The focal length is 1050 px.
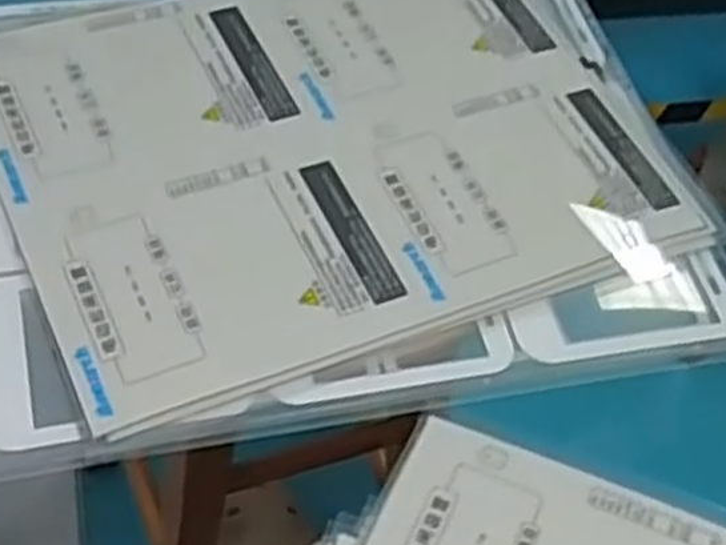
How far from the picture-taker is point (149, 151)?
0.595 m

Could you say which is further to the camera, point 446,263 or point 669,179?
point 669,179

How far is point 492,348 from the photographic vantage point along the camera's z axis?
557 millimetres

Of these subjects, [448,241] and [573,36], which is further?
[573,36]

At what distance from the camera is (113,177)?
0.579 meters

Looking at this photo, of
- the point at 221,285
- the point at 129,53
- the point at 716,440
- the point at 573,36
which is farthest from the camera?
the point at 716,440

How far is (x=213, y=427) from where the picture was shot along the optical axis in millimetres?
511

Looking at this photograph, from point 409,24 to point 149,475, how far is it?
1.453 feet

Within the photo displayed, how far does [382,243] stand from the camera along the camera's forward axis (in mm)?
583

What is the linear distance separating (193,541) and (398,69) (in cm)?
36.7

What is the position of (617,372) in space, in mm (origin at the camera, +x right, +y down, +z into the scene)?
(135, 53, 567)

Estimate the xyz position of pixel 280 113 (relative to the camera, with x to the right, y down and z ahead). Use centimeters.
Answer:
(-4.9, -9.4, 62.7)

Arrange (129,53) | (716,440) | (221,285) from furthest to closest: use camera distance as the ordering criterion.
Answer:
(716,440) > (129,53) > (221,285)

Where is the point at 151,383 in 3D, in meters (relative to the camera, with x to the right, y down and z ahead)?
(-0.104, 0.054, 0.511)

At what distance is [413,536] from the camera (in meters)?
0.487

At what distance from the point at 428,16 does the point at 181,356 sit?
0.303m

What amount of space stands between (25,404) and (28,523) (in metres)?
0.712

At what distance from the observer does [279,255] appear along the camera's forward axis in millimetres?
566

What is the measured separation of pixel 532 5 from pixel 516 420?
704mm

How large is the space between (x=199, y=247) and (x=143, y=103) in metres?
0.110

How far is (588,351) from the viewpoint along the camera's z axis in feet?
1.857

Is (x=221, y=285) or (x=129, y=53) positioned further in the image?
(x=129, y=53)

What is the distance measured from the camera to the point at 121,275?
1.785ft
